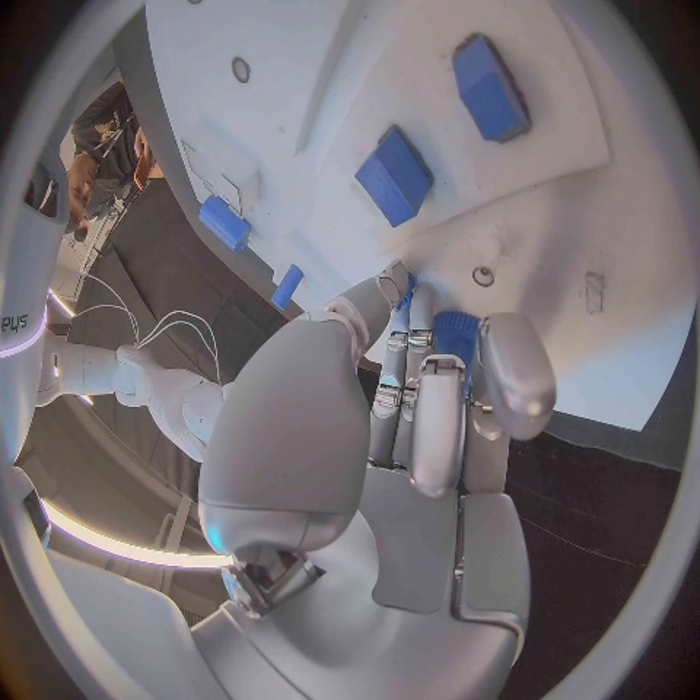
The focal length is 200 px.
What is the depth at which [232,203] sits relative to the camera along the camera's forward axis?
0.437 ft

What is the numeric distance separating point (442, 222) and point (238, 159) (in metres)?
0.14

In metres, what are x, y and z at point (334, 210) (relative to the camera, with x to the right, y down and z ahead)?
(-0.011, -0.066, 0.105)

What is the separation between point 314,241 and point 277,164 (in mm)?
56

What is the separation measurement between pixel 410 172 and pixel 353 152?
3.2 cm

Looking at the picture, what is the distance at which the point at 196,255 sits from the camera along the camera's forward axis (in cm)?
95.7

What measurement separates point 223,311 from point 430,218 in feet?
4.24

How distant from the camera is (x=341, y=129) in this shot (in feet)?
0.20

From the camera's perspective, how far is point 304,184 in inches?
4.06

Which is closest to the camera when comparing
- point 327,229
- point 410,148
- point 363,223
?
point 410,148

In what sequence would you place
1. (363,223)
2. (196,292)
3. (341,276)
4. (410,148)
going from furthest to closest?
1. (196,292)
2. (341,276)
3. (363,223)
4. (410,148)

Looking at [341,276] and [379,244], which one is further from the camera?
[341,276]

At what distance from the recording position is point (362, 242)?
0.374 feet

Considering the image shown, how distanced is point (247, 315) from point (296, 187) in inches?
45.91

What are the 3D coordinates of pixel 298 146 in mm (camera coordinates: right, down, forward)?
(-28, -83, 78)

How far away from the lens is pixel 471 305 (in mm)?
94

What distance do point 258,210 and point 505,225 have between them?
0.20 meters

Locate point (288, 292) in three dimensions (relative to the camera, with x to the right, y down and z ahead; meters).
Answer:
(-0.064, -0.046, 0.185)

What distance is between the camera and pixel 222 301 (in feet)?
3.42

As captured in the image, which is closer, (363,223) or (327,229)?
(363,223)

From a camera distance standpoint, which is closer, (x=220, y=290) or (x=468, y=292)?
(x=468, y=292)

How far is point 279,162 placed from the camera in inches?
3.85

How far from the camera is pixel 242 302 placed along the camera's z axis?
108.1 centimetres
